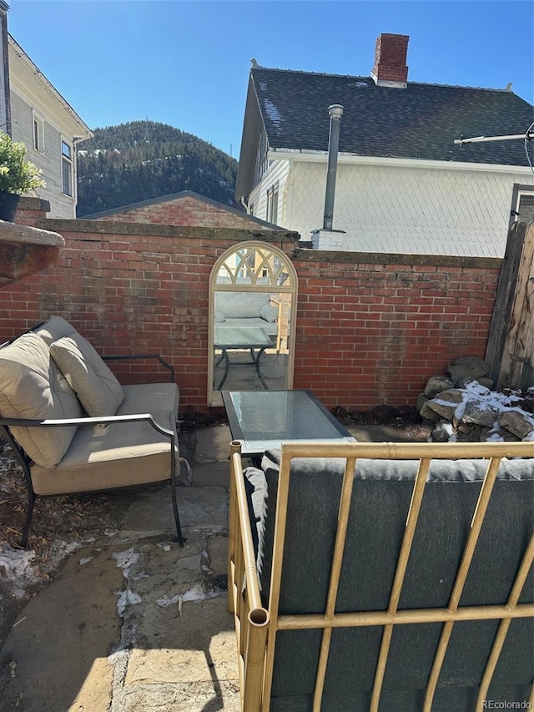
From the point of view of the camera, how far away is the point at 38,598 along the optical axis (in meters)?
1.96

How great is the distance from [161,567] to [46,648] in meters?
0.58

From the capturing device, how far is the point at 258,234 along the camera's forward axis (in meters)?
3.94

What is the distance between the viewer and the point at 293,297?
13.5ft

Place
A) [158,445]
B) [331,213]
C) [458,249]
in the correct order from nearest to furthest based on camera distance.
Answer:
[158,445], [331,213], [458,249]

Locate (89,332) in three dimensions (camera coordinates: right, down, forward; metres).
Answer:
(-1.59, -0.21, 3.92)

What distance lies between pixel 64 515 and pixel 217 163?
25.4m

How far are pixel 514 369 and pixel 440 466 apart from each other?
11.3 feet

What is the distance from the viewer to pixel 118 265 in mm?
3816

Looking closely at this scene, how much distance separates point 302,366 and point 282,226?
17.0 feet

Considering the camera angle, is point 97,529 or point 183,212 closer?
point 97,529

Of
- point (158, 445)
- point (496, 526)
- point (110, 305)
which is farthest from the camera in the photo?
point (110, 305)

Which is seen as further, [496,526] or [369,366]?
[369,366]

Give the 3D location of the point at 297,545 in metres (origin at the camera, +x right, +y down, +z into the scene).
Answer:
(0.07, 0.44, 1.02)

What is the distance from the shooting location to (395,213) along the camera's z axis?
8.80 metres

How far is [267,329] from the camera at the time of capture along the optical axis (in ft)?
14.0

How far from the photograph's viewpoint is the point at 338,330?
4.28m

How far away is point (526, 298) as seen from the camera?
12.7 feet

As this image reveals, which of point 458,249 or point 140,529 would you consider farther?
point 458,249

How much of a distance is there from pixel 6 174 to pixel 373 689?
10.3 feet

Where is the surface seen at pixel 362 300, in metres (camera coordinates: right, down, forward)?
(0.92, -0.54, 4.21)

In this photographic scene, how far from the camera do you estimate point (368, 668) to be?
1.14 metres

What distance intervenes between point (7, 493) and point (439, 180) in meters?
9.06
